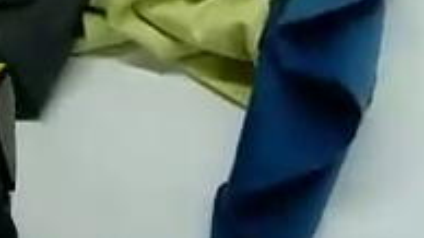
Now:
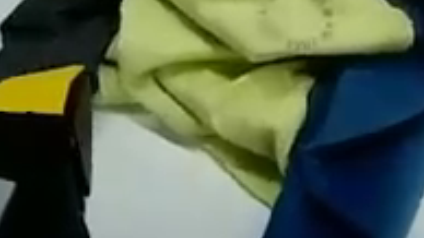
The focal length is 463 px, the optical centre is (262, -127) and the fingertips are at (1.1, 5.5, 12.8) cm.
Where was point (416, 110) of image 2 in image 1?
out of view
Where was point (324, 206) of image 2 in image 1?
[297, 74]
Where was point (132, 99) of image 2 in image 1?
[115, 37]
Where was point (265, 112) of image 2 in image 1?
[235, 14]
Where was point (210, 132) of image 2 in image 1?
[188, 49]
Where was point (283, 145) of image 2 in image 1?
[253, 38]
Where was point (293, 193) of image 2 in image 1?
[268, 73]
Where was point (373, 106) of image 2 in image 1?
[323, 0]
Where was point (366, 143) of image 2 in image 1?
[324, 22]
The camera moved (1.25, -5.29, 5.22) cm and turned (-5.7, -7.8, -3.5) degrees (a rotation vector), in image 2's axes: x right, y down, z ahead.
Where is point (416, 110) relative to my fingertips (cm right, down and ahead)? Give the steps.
In image 1: out of view, so can't triangulate
Depth by eye ≈ 16.3 cm
Right of the camera ≈ 6.2 cm
Down from the camera ≈ 9.7 cm
Offset = (right, down, depth) - fingertips = (6.2, 9.7, 16.3) - (1.1, 5.5, 12.8) = (5.1, 4.2, 3.5) cm
Between the fingers? no
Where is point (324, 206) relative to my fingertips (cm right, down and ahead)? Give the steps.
In image 1: (297, 74)
Lens distortion: too large to triangulate
Depth by eye ≈ 13.8 cm
Right of the camera ≈ 2.3 cm
Down from the camera ≈ 12.4 cm
Offset = (right, down, depth) - fingertips = (2.3, 12.4, 13.8) - (1.1, 5.5, 12.8) = (1.2, 6.9, 1.0) cm
Between the fingers? no
